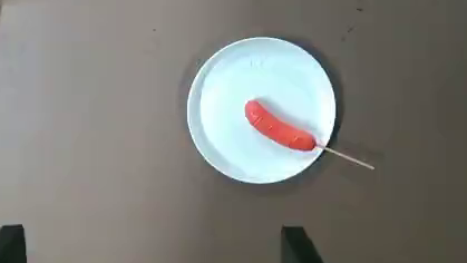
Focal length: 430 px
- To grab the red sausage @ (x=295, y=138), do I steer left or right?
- Right.
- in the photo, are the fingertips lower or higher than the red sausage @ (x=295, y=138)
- Lower.
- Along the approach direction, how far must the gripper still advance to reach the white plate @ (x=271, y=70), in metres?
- 0.393 metres.
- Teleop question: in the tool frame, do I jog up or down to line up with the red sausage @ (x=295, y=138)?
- Down.
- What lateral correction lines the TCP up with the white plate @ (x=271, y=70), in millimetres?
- Right 122 millimetres.
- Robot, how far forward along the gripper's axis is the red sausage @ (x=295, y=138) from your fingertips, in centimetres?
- 36.4 centimetres.
